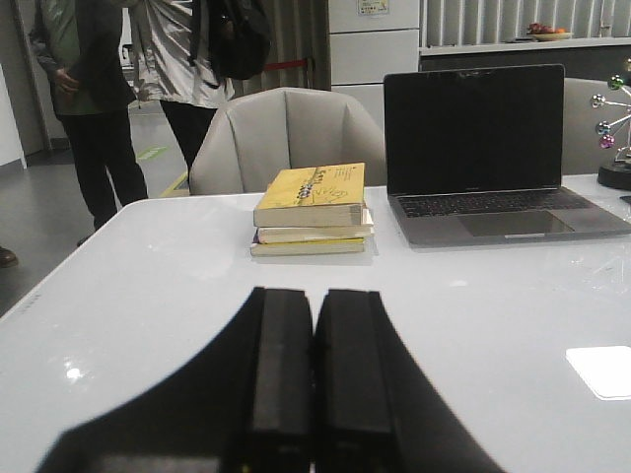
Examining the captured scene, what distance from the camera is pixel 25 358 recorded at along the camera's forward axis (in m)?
0.465

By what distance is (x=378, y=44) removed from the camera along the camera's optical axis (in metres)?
3.145

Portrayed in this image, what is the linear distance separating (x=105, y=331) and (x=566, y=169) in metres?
1.018

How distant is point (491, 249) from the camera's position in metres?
0.633

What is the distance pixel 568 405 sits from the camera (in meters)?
0.366

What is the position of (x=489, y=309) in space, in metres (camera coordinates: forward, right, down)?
(0.497, 0.177, 0.098)

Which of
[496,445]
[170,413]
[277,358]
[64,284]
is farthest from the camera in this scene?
[64,284]

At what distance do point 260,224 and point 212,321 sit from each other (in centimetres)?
17.3

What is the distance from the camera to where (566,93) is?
110.0 centimetres

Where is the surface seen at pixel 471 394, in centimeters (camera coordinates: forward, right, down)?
(38.3, 12.2, 14.2)

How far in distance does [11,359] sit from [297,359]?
48.6 cm

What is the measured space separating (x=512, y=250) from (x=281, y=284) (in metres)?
0.300

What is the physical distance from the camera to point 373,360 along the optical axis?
0.087m

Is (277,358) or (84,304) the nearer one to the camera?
(277,358)

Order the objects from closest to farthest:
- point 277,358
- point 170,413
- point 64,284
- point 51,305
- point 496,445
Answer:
point 170,413
point 277,358
point 496,445
point 51,305
point 64,284

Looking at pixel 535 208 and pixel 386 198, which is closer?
pixel 535 208

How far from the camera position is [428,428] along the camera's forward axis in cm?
7.1

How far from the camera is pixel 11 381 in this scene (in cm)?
43.2

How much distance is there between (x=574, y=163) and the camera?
109.2 centimetres

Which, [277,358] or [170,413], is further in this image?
[277,358]

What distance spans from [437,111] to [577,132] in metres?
0.461

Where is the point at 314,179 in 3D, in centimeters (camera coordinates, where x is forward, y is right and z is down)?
(75.3, -0.4, -5.4)

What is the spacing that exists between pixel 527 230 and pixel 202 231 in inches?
18.88
